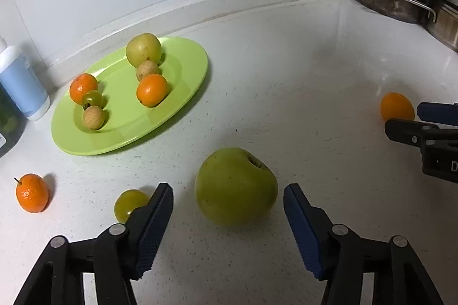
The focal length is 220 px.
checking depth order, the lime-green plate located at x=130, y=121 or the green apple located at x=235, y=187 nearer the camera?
The green apple is nearer the lens.
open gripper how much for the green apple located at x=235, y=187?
Looks like 0.05 meters.
